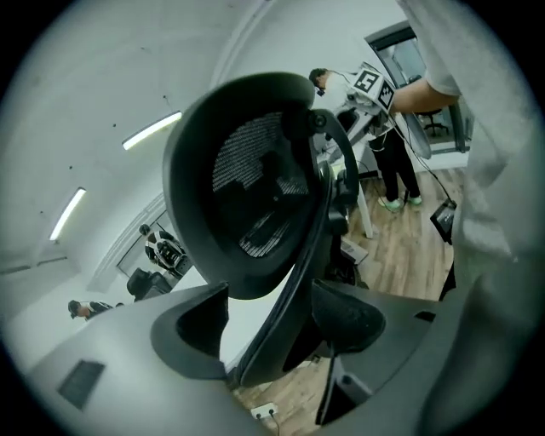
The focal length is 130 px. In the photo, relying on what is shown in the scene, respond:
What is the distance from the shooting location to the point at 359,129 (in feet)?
0.706

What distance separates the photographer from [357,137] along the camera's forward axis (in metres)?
0.226

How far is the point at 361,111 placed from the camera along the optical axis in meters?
0.218

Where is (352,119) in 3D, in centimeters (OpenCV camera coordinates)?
(20.2, -25.1, 24.4)

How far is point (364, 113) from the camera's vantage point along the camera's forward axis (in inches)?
8.34

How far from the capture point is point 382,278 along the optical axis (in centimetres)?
77.4

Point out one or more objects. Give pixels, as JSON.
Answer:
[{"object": "chair", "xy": [248, 179]}]

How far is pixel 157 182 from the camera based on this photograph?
8.316 ft

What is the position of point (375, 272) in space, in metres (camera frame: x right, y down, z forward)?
(0.859, 0.438, 0.847)

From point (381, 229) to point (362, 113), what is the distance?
1.291 meters

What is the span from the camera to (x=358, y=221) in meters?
1.330

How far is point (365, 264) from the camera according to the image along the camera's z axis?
0.950m
